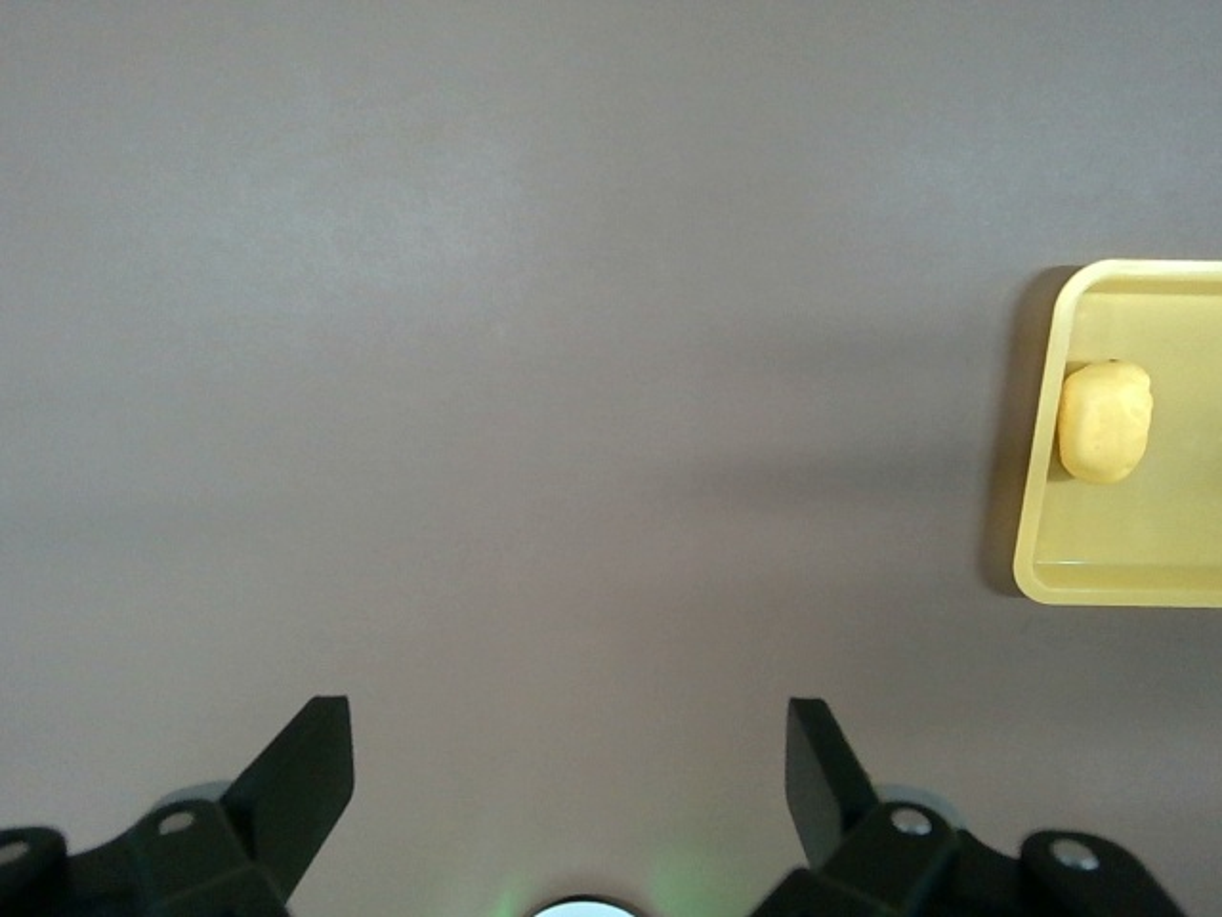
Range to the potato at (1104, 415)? 519 mm
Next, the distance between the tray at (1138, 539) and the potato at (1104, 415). 136 mm
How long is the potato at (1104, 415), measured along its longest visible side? 85 mm
